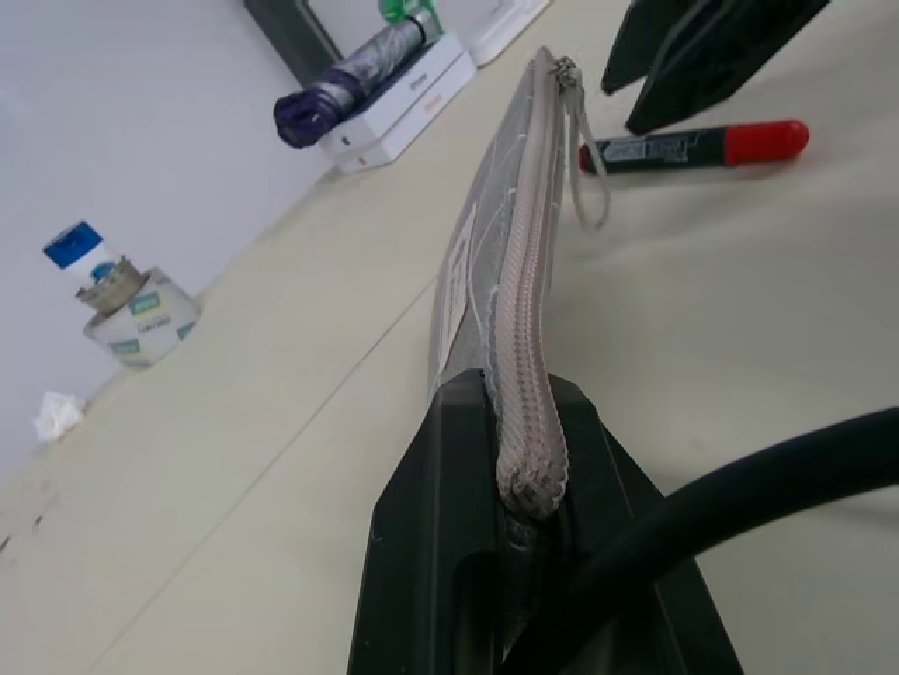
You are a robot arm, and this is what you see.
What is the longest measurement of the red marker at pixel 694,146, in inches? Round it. Roughly 4 inches.
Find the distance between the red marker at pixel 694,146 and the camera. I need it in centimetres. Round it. I'd say 26 centimetres.
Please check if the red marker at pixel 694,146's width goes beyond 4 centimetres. No
